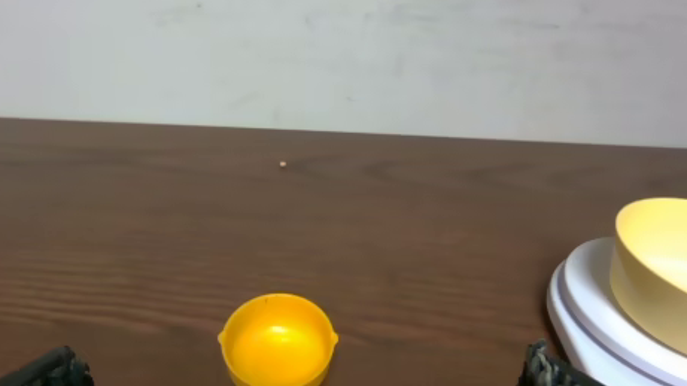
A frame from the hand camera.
What forward advance puts the fingertips level with the yellow scoop near (x=277, y=337)? Report lengths in centimeters. Just the number.
16.4
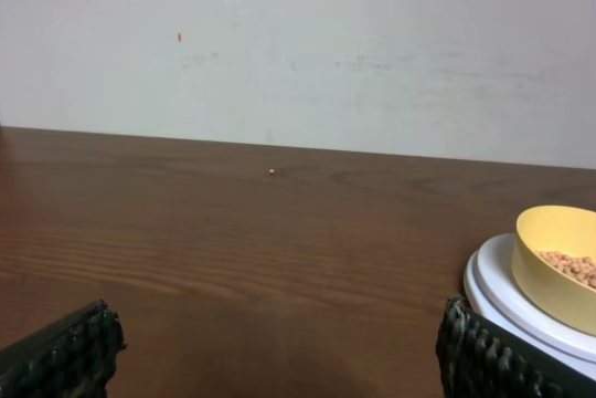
What forward advance puts the fingertips level with the bowl near (x=575, y=231)? Report lengths in centimeters. Just the number.
19.8
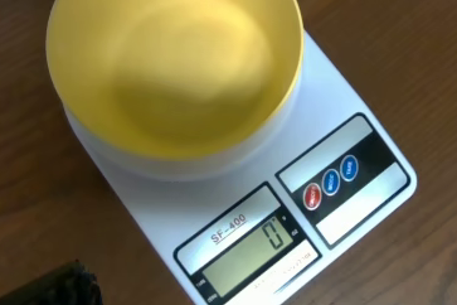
What forward advance puts the fingertips level with the pale yellow bowl near (x=175, y=32)? Report lengths in centimeters. Just the number.
17.0
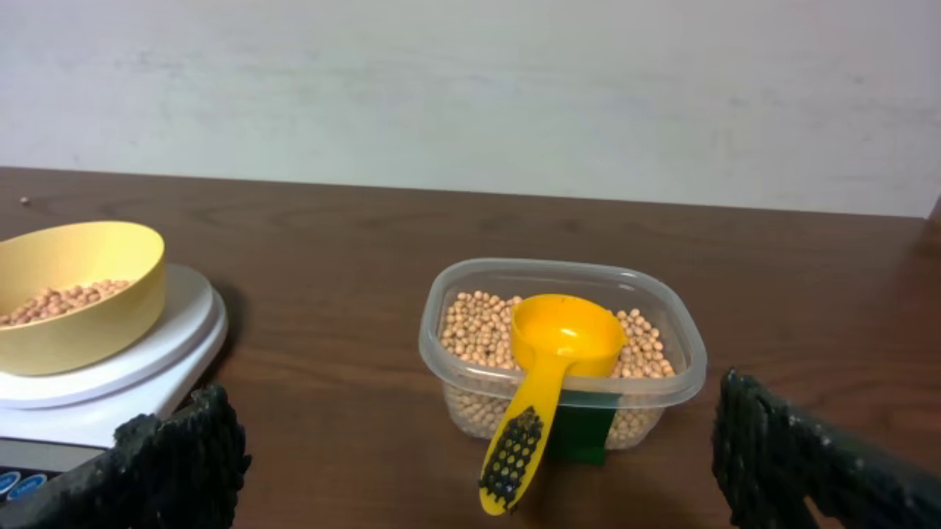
What forward advance puts the fingertips level with the bowl near (x=61, y=257)? Report lengths in centimeters. Just the number.
22.5
